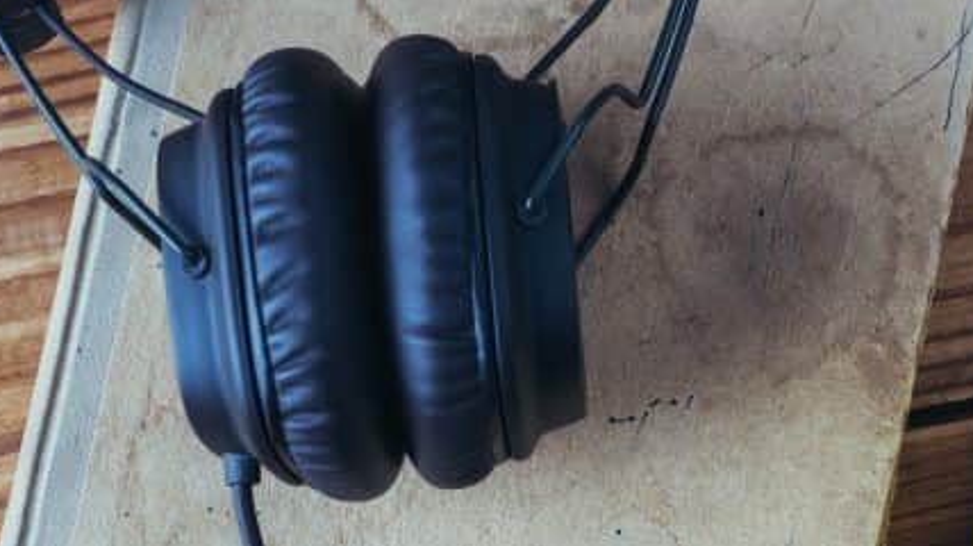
Actual length of the headphone ear cup seen at 437,255, please. 6.4 centimetres
Tell me how far into the scene the headphone ear cup seen at 437,255 sits, measured from the camera. 39.8 centimetres
